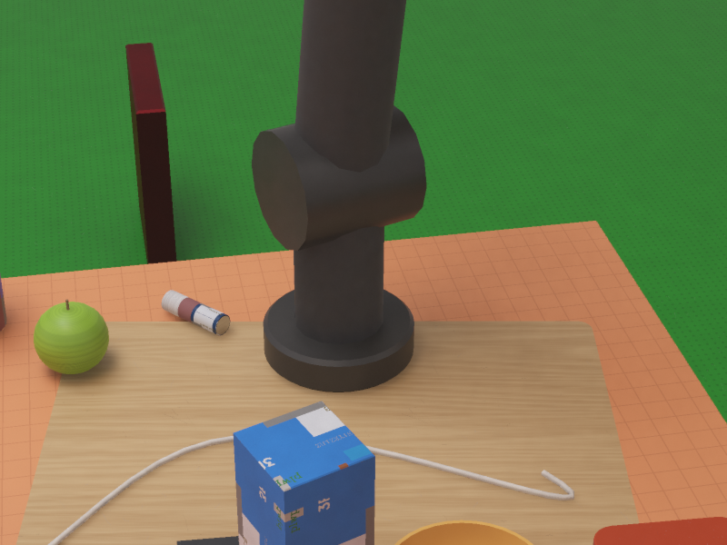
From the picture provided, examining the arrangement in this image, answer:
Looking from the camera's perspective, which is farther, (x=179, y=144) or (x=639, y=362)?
(x=179, y=144)

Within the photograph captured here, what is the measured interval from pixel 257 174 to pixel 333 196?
9.7 centimetres

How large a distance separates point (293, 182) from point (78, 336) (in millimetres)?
250

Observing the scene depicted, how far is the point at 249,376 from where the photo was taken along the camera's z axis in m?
1.372

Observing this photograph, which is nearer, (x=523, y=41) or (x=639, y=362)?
(x=639, y=362)

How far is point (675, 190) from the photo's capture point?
3.064 meters

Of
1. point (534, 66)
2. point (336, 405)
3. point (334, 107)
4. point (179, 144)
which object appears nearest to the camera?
point (334, 107)

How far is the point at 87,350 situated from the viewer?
1.343m

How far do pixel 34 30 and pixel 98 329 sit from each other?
99.65 inches

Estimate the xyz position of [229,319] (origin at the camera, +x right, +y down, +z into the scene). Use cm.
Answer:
(-12.6, 4.4, 142.7)

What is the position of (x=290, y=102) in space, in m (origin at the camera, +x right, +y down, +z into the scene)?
(-0.164, -0.382, 3.397)

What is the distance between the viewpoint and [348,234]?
50.99 inches

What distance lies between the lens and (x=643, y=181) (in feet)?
10.155

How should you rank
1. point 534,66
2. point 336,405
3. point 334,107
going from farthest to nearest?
point 534,66, point 336,405, point 334,107

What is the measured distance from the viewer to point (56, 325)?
1338mm

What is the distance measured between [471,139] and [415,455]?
2028mm

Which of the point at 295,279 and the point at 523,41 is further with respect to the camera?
the point at 523,41

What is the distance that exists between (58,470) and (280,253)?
0.384 metres

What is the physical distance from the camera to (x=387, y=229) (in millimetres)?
2927

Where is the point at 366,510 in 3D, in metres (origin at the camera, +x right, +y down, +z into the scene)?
(0.002, 0.160, 1.012)

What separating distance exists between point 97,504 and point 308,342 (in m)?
0.249

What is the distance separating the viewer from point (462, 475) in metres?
1.253

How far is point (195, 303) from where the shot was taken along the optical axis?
143.4cm
